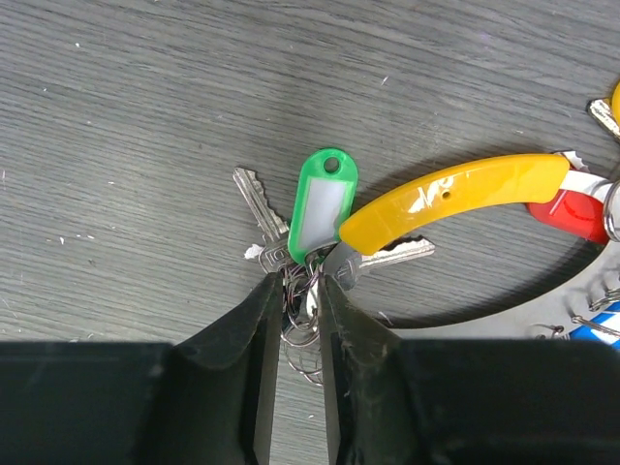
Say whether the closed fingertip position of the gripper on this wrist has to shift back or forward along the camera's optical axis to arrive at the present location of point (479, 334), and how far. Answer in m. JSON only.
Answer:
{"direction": "forward", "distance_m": 0.020}

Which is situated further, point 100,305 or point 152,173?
point 100,305

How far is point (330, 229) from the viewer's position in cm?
15.1

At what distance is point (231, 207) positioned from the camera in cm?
15.1

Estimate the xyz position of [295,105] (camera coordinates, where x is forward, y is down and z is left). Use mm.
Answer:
(134, -47, 3)

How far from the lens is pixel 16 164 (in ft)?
0.482

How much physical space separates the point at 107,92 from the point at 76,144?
25 mm

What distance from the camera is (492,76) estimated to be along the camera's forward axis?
0.421 ft

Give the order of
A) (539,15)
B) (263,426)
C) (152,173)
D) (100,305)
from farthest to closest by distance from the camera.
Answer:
(100,305), (152,173), (539,15), (263,426)

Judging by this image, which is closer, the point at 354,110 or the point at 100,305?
the point at 354,110

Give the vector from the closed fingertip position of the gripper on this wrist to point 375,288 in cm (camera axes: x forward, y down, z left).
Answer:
(1.4, 0.4, -3.2)

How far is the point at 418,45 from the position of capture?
4.93 inches

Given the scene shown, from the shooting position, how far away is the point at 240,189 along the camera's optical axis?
148 millimetres

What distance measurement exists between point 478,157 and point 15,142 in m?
0.175

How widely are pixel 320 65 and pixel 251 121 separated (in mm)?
31

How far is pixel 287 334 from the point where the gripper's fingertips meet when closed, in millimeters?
37

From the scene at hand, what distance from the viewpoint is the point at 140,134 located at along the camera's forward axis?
0.141m

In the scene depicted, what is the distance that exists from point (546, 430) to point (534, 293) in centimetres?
15.3

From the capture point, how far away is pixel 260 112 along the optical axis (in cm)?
13.6

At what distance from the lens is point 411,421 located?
3.7 centimetres

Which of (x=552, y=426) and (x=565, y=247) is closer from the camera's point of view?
(x=552, y=426)

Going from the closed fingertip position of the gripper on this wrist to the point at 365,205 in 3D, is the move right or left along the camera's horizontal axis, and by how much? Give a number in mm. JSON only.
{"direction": "right", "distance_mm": 25}

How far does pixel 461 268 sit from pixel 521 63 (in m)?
0.079

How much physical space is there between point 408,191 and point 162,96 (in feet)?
0.308

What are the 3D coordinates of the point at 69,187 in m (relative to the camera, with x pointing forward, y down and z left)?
(0.150, -0.020, 0.094)

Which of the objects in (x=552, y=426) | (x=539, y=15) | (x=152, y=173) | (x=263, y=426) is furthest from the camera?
(x=152, y=173)

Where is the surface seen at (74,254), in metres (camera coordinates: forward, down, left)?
(0.162, 0.008, 0.099)
